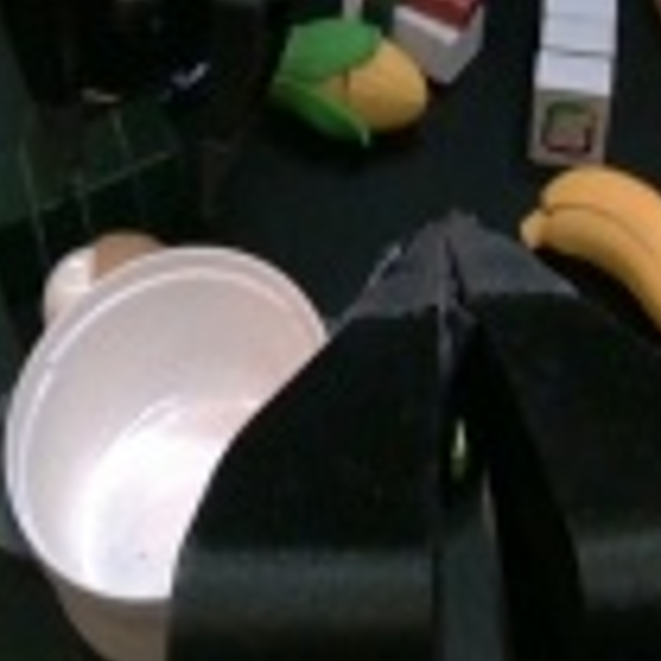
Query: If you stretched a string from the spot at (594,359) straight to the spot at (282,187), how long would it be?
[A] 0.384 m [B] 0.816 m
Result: [A]
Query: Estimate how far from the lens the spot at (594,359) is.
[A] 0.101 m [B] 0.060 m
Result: [A]
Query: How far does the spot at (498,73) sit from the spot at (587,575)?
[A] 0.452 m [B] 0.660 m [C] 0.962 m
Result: [A]
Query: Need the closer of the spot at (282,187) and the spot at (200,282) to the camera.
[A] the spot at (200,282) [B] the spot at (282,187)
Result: [A]
